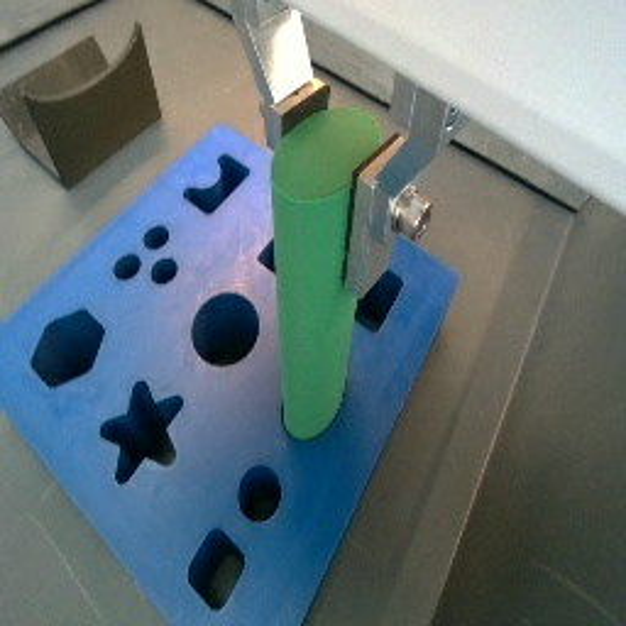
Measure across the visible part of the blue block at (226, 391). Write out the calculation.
True size: about 22.7 cm
Opposite edges: (53, 281), (366, 481)
Size in the image = sqrt((366 - 53)^2 + (481 - 281)^2) = 371 px
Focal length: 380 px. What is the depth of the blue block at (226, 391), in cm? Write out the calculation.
Depth = focal length * true size / size in the image = 380 * 22.7 / 371 = 23.3 cm
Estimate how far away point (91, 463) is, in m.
0.205
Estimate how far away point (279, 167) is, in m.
0.122
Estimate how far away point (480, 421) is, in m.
0.278
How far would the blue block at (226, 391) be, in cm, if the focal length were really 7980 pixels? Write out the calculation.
Depth = focal length * true size / size in the image = 7980 * 22.7 / 371 = 488.3 cm
